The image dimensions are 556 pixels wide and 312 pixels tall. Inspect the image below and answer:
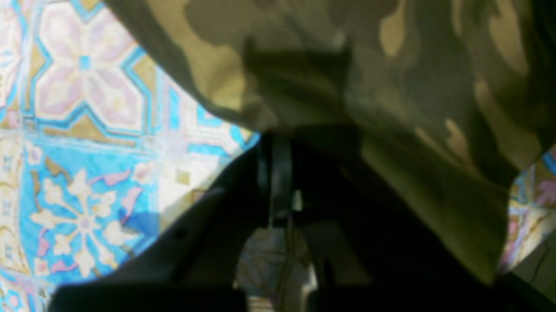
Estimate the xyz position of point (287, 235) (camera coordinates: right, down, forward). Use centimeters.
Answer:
(0.3, 3.9, 11.7)

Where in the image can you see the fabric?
[391, 87]

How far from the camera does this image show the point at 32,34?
11.2 cm

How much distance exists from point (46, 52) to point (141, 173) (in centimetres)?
7.4

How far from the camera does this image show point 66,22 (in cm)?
11.0

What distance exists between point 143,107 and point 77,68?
3.8 cm

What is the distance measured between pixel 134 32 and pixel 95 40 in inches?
0.82

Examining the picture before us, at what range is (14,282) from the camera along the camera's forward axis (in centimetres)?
12.8

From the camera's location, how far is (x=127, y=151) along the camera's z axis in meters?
0.12

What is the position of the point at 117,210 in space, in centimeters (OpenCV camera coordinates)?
(-8.4, 2.7, 12.0)

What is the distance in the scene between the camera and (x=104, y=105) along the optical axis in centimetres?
11.4

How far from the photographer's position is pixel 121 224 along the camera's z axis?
0.12 m

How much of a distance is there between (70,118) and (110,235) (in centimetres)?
6.3

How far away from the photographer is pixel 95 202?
12.0 centimetres

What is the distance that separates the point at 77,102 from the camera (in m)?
0.12
